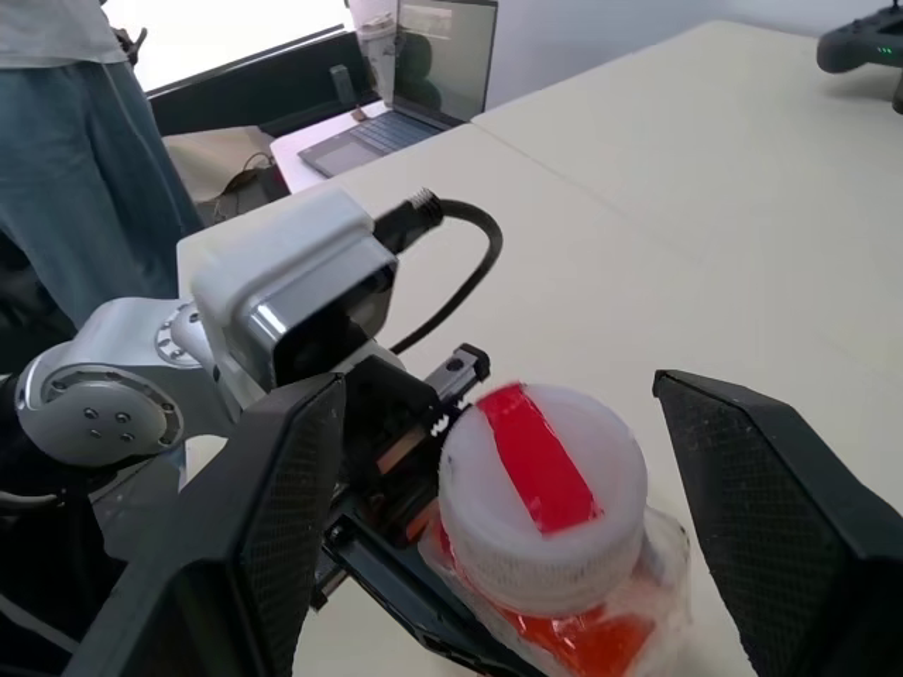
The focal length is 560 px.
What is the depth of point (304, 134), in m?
1.21
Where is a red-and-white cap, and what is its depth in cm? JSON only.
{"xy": [543, 487], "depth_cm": 10.0}
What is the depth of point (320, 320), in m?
0.14
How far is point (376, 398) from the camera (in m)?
0.16
